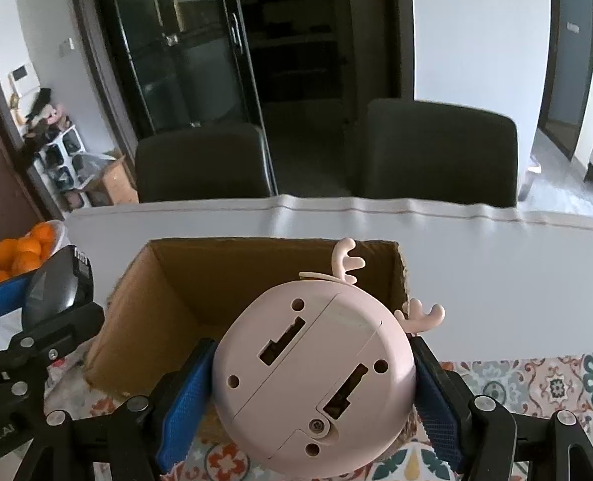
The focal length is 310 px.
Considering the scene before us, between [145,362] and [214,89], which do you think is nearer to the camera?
[145,362]

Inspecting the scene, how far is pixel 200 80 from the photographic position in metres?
1.35

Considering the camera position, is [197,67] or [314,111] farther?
[314,111]

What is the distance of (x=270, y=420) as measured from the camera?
8.3cm

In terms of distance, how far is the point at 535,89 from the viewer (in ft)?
2.99

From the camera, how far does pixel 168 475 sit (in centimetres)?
23.8

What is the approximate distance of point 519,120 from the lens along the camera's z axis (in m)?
1.04

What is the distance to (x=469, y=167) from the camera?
0.59m

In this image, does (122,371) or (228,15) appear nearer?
(122,371)

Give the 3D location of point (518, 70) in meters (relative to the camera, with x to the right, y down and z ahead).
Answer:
(0.907, -0.738, 0.889)

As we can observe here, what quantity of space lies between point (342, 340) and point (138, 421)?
0.214ft

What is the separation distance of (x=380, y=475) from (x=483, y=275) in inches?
11.64

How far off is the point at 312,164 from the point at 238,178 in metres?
1.52

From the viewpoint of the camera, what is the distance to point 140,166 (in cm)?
68.0

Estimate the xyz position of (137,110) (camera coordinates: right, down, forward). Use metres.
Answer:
(-0.923, -0.761, 1.497)

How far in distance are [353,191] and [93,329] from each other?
5.613 feet

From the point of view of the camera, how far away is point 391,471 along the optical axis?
0.22m
